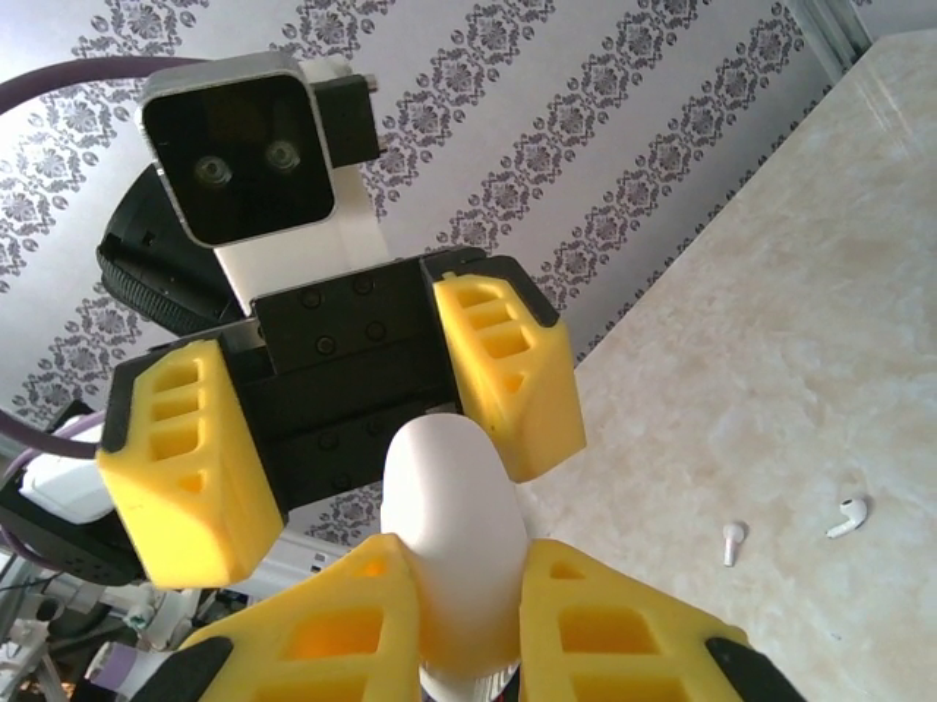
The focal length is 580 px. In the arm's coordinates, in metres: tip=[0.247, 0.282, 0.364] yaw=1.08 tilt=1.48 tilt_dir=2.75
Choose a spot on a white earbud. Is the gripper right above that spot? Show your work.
White earbud: at (854, 508)
Spot straight below the gripper: (472, 574)
Gap right in the image ≈ 0.026 m
Gap up in the image ≈ 0.209 m
Image right, in the arm's axes = (cos(yaw), sin(yaw)) = (cos(1.08), sin(1.08)) = (0.471, 0.882)
Image up, in the arm's axes = (-sin(yaw), cos(yaw)) = (-0.882, 0.471)
Move = gap right * image right + gap up * image up = 0.026 * (0.471, 0.882) + 0.209 * (-0.882, 0.471) = (-0.172, 0.121) m
New position = tip + move = (0.247, 0.282) + (-0.172, 0.121) = (0.075, 0.403) m
Length of the move = sqrt((-0.172)^2 + 0.121^2) = 0.210 m
Lined up (within 0.02 m)? 0.210 >= 0.02, so no
